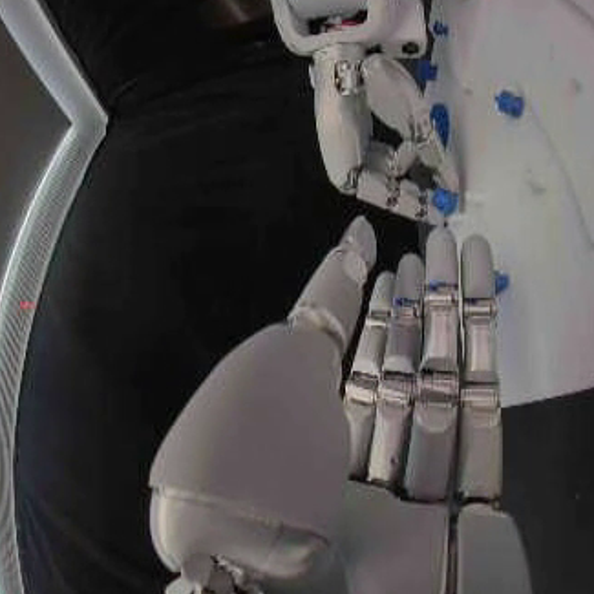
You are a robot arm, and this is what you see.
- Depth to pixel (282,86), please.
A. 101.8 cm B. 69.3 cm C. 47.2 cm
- A
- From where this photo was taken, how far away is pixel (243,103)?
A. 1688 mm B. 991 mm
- B
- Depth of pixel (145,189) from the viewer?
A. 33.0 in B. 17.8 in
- A
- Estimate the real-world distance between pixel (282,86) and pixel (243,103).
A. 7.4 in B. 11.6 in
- A
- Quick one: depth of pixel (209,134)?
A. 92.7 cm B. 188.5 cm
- A
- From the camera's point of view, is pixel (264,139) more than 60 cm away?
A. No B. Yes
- B
